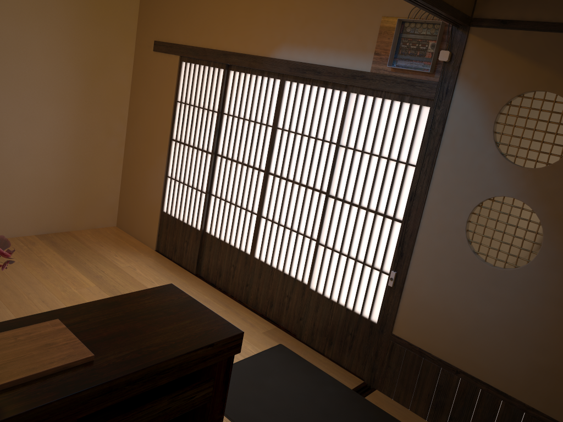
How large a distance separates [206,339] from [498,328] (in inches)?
73.2

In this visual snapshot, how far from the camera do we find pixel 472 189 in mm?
2889

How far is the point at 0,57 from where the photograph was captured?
427 centimetres

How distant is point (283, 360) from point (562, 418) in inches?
69.1

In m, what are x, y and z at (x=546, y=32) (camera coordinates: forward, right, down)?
(2.58, 1.40, -0.87)

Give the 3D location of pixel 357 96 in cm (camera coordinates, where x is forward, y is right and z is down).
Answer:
(339, 53, -70)

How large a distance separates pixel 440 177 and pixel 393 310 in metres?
0.95

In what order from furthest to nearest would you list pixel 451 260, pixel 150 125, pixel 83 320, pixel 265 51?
pixel 150 125 > pixel 265 51 > pixel 451 260 > pixel 83 320

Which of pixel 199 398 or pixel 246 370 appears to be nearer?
pixel 199 398

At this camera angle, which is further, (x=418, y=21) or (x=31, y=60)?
(x=31, y=60)

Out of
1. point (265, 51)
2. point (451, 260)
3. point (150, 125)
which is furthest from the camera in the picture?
point (150, 125)

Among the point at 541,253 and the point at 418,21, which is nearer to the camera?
the point at 541,253

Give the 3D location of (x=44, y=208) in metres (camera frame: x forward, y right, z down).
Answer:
(4.94, -2.41, 0.12)

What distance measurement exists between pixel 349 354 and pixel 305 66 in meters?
2.16

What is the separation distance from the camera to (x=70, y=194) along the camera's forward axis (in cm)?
510

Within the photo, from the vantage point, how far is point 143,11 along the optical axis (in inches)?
198

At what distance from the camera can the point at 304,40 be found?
3.66 m

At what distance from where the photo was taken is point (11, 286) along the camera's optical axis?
388 centimetres

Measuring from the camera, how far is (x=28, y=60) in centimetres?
444

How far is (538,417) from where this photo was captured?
8.88 feet

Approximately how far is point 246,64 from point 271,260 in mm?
1649

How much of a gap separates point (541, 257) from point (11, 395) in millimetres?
2541

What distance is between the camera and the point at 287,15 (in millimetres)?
3749
